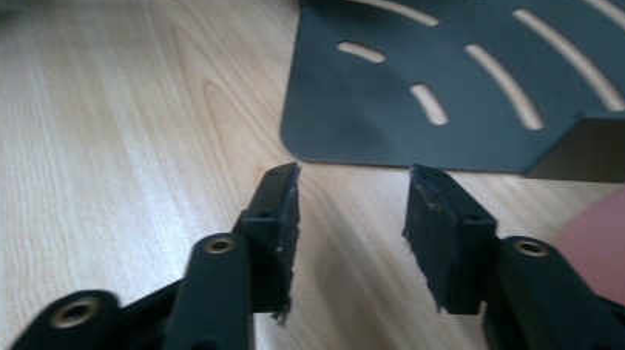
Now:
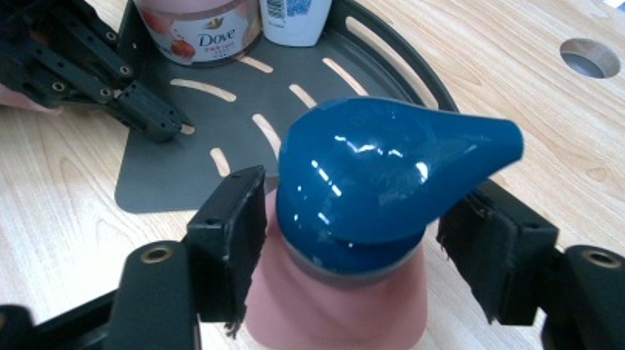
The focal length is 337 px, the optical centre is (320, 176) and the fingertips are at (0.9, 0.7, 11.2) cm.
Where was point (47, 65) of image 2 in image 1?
out of view
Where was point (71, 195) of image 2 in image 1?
[219, 128]
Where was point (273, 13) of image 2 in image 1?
out of view
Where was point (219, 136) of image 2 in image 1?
[423, 69]
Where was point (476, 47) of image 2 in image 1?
out of view
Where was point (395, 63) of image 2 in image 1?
out of view
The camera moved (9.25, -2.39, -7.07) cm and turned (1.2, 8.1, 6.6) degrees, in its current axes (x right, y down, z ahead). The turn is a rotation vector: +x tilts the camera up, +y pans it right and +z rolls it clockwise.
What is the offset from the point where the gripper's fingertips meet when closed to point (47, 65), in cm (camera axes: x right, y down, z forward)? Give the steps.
Match in image 1: out of view, so can't triangulate
Estimated depth ≈ 17.6 cm
Right of the camera ≈ -14.5 cm
Down from the camera ≈ -5.9 cm
Offset = (right, down, depth) − fingertips = (-14.5, -5.9, 17.6) − (0.9, 0.7, 11.2) = (-15.4, -6.6, 6.4) cm
Between the fingers? no
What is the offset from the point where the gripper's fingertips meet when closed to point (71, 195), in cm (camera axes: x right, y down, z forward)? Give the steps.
Match in image 1: (219, 128)
Lens distortion: small
Without the rotation = (219, 128) rotated by (-1.2, -8.1, -6.6) degrees = (160, 148)
Disparity in x = 160 − 71 = 89 px
Pixels from centre = 160 − 320 = -160 px
Depth = (focal length × move right − pixels from centre × move ahead) / disparity = (337 × 9.25 − (-160) × (-7.07)) / 89 = (3117.25 − 1131.2) / 89 = 1986.05 / 89 = 22.3 cm
Right of the camera ≈ -16.6 cm
Down from the camera ≈ 1.2 cm
Offset = (right, down, depth) − fingertips = (-16.6, 1.2, 22.3) − (0.9, 0.7, 11.2) = (-17.5, 0.5, 11.1) cm
Between the fingers? no
